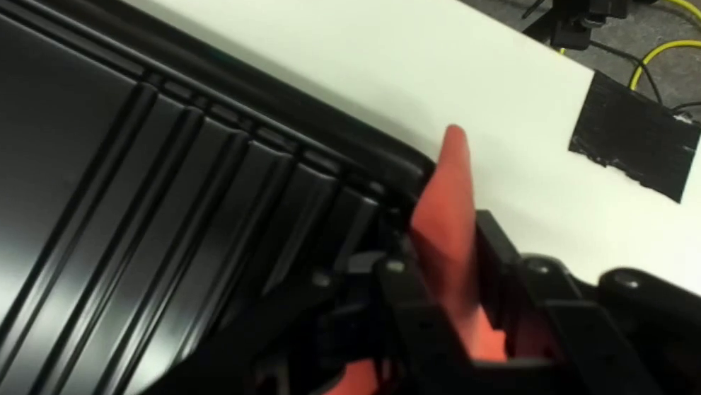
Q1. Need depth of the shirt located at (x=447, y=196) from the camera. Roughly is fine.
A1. approx. 16 centimeters

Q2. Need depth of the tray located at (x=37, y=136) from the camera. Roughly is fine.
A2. approx. 17 centimeters

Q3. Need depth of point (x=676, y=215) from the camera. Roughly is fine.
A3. approx. 21 centimeters

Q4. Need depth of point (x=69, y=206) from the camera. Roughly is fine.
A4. approx. 17 centimeters

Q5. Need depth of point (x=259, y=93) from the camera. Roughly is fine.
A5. approx. 16 centimeters

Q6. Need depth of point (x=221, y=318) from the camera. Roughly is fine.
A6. approx. 18 centimeters

